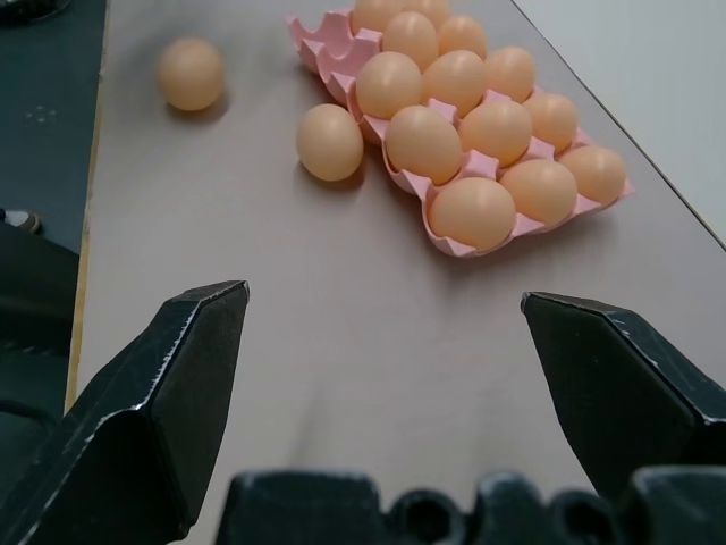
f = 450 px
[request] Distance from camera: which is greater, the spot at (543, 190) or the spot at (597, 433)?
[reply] spot at (543, 190)
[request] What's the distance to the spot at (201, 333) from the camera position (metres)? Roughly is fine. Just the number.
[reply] 0.07
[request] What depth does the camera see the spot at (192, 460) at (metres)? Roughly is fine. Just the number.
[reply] 0.07
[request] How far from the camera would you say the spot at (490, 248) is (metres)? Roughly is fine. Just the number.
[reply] 0.22
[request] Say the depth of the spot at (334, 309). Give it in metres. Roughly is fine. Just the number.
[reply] 0.22
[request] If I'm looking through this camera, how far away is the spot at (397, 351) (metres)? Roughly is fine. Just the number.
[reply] 0.21
